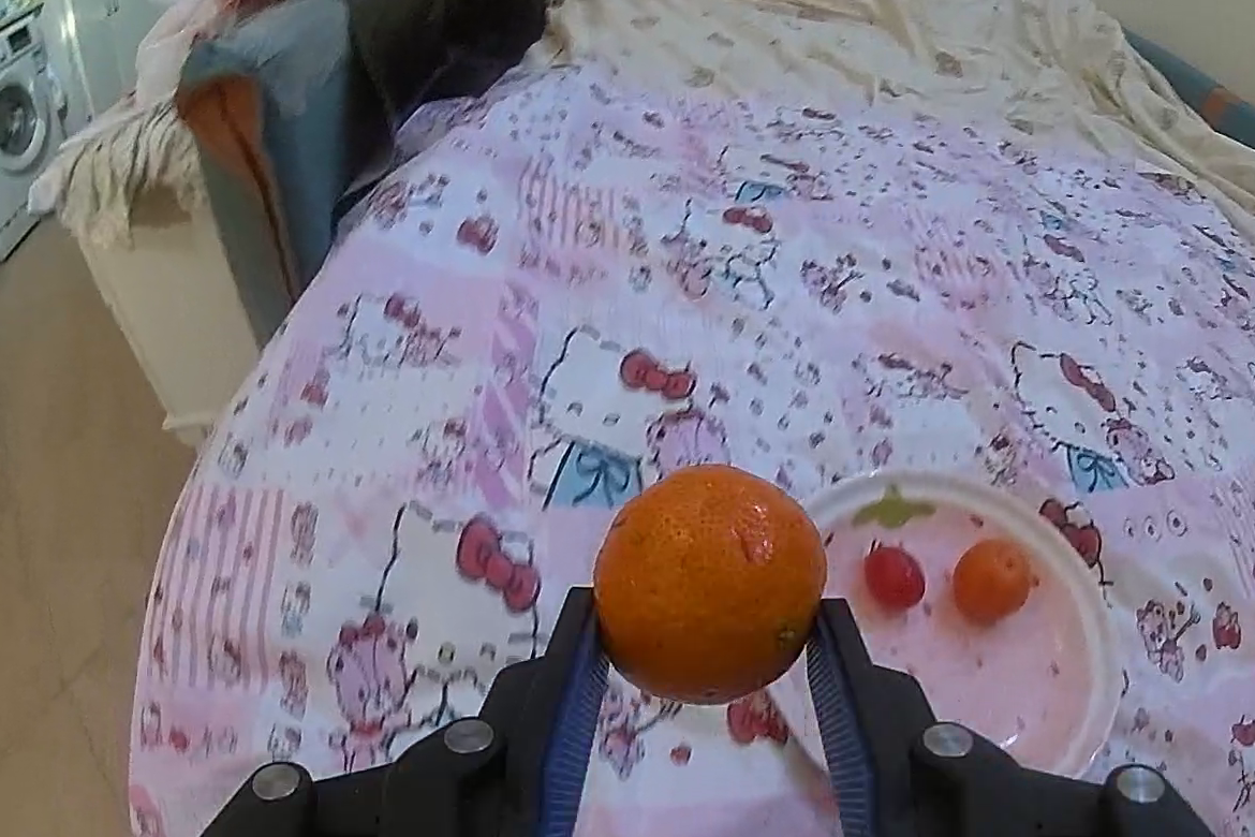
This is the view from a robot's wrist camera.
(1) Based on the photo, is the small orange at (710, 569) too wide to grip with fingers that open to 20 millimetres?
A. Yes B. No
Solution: A
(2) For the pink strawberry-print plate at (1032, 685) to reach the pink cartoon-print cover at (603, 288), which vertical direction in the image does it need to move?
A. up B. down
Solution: A
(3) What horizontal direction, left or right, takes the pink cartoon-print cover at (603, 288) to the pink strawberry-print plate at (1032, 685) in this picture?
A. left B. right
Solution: B
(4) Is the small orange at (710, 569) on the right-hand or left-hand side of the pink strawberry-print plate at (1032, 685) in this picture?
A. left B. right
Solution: A
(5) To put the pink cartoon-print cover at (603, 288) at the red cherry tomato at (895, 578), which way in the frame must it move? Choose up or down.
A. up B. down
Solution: B
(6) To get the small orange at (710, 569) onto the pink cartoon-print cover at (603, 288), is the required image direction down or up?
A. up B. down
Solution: A
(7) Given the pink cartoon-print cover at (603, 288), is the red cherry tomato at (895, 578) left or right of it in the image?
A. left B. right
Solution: B
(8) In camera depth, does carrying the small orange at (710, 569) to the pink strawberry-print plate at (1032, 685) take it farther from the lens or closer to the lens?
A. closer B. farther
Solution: B
